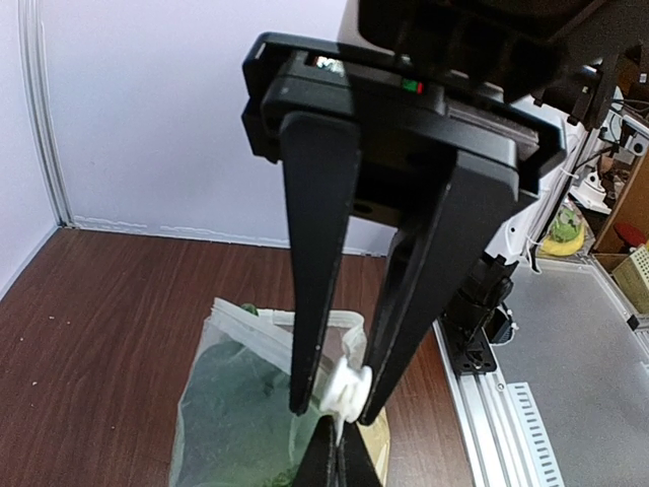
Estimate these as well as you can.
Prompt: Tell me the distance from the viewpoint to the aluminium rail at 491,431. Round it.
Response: Maybe 36 centimetres.

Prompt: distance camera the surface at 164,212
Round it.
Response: About 60 centimetres.

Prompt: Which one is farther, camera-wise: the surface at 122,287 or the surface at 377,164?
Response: Farther: the surface at 122,287

